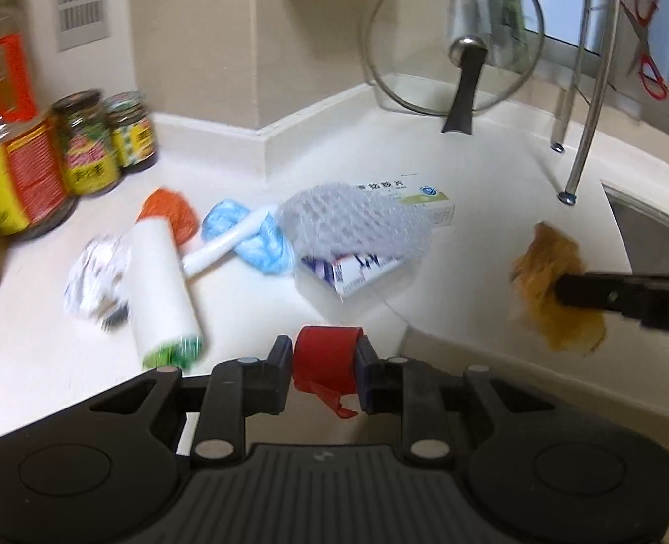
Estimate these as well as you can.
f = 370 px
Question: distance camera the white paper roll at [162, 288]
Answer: 22.6 centimeters

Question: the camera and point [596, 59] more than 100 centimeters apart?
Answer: No

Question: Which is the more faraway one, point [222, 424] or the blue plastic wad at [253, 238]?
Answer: The blue plastic wad at [253, 238]

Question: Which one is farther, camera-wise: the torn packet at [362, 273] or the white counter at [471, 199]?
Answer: The white counter

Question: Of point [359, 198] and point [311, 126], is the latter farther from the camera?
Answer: Yes

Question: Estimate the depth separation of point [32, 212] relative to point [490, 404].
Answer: 21.4 centimeters

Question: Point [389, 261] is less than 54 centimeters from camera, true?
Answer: Yes

